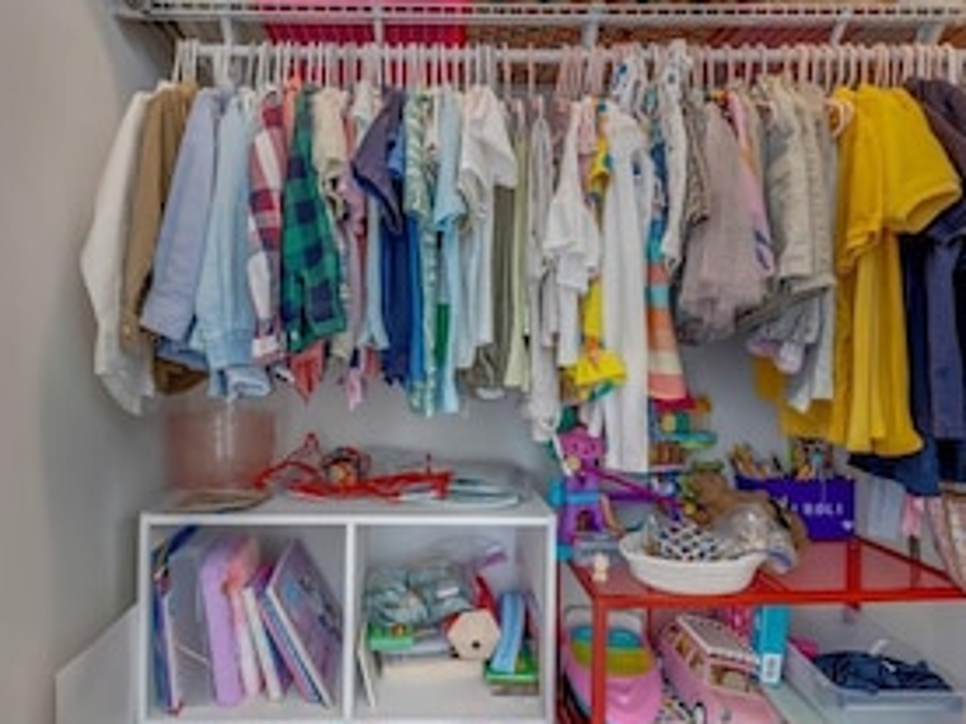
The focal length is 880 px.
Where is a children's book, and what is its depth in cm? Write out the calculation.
Pixel: (166, 624)
Endpoints: (166, 711), (169, 536)
Size in pixels = √((169 - 166)² + (711 - 536)²) = 175 px
True size ≈ 26.1 cm
Distance from the camera = focal length × true size / size in pixels = 880 × 26.1 / 175 = 131.2 cm
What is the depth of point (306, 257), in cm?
117.0
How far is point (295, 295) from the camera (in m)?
1.175
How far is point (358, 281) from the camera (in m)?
1.206
